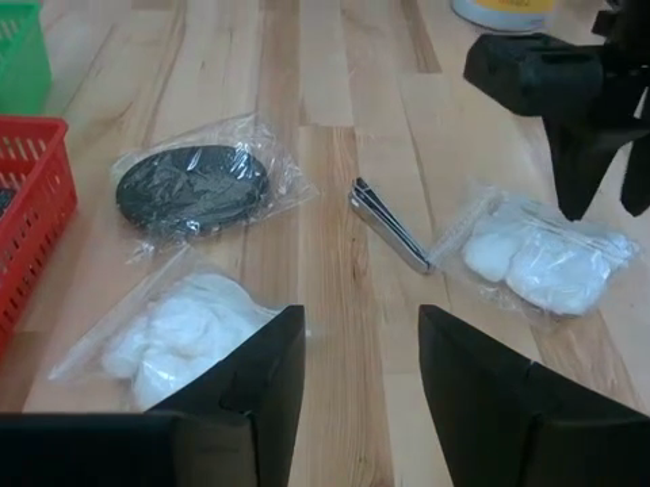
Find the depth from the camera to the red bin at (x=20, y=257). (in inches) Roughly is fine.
9 inches
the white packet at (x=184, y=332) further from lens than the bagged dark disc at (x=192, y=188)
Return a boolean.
false
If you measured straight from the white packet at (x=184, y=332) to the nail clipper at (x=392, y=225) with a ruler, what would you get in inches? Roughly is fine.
5 inches
